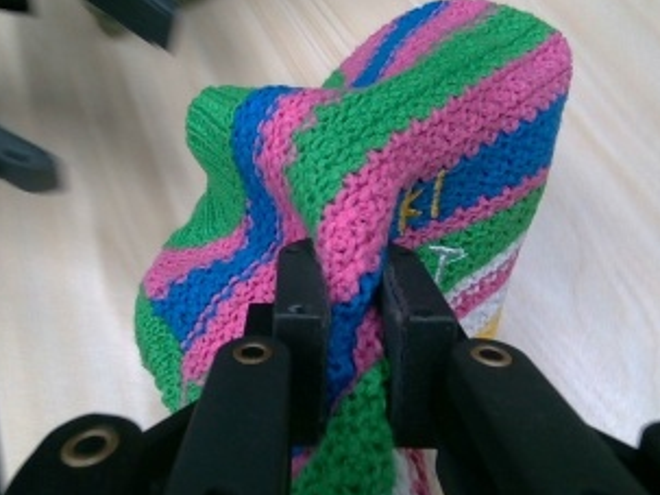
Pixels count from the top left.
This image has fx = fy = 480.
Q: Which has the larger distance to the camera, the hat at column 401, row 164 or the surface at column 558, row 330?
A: The surface at column 558, row 330 is deeper.
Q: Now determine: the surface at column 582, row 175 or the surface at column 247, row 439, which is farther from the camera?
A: The surface at column 582, row 175 is further.
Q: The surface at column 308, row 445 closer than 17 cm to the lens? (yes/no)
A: yes
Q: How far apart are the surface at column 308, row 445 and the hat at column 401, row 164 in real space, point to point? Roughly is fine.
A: Around 5 cm, point to point.
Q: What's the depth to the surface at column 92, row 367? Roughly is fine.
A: 20 cm or so.
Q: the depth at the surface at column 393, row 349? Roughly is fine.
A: Roughly 8 cm.
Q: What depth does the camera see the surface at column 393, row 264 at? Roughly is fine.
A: Estimated at 9 cm.
